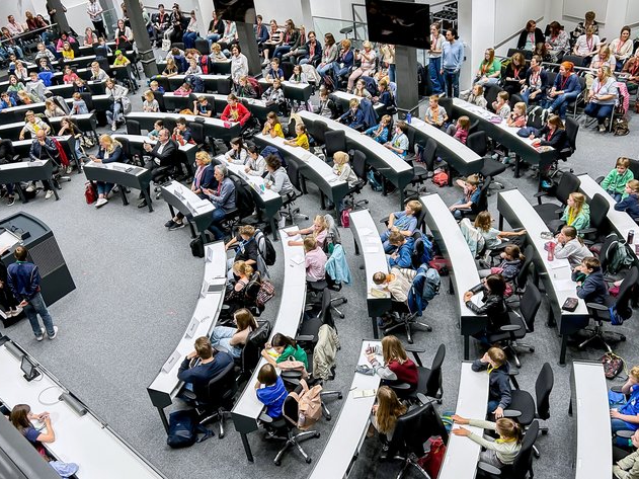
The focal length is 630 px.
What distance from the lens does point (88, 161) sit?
12.4 m

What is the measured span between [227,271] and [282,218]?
7.06ft

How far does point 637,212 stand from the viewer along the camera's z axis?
8679mm

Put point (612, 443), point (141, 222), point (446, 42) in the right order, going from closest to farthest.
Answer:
point (612, 443) → point (141, 222) → point (446, 42)

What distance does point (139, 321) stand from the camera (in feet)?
29.2

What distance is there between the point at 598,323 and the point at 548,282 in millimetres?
725

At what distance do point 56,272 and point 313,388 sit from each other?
198 inches

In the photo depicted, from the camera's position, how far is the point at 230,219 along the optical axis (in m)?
10.3

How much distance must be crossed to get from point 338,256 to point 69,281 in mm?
4423

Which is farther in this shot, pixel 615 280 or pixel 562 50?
pixel 562 50

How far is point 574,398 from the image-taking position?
6077 millimetres

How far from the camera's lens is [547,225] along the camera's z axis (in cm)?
900

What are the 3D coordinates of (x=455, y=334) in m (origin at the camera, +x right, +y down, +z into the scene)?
(1.69, 1.19, 7.91)

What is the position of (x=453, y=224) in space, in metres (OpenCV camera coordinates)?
(1.88, -0.21, 8.88)

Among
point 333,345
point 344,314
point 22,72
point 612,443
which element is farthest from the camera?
point 22,72

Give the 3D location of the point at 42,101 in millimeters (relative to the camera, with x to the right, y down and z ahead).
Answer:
(-7203, -3574, 16300)

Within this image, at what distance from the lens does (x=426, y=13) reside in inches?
455

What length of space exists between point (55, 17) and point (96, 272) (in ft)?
51.7

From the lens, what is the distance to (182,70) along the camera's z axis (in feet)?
58.2

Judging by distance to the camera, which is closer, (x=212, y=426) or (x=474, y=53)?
(x=212, y=426)

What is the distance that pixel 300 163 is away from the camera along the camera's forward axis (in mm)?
11013

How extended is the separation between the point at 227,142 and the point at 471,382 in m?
8.91

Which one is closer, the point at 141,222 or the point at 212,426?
the point at 212,426
